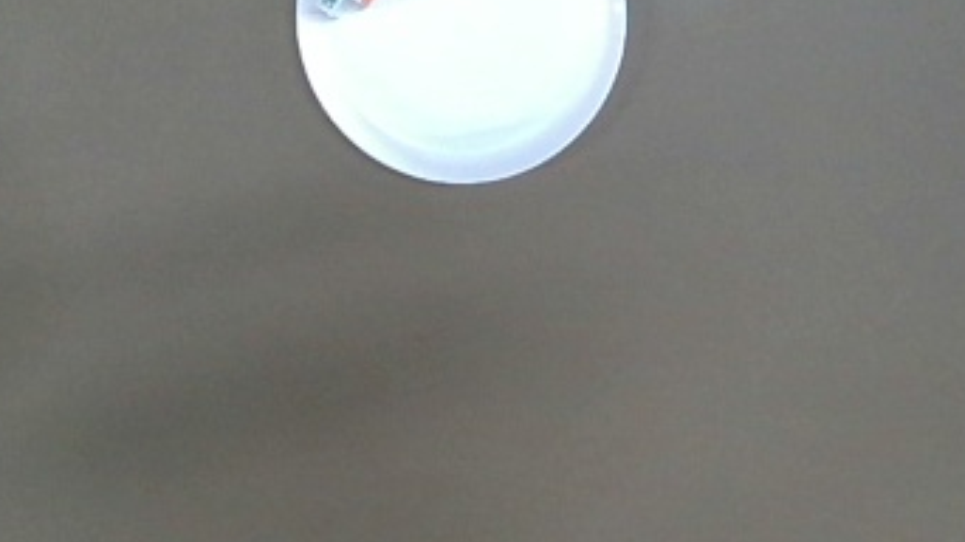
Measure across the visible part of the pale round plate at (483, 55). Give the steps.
True size ≈ 18.3 cm
Edges: (297, 16), (624, 16)
Size in pixels = 624 − 297 = 327 px
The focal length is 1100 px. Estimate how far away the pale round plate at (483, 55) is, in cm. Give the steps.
Distance from the camera = focal length × true size / size in pixels = 1100 × 18.3 / 327 = 61.6 cm
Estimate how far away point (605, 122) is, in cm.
63.3
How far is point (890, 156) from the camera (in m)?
0.635
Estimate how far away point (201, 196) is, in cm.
64.3
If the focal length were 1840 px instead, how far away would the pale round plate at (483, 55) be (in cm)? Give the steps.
Distance from the camera = focal length × true size / size in pixels = 1840 × 18.3 / 327 = 103.0 cm
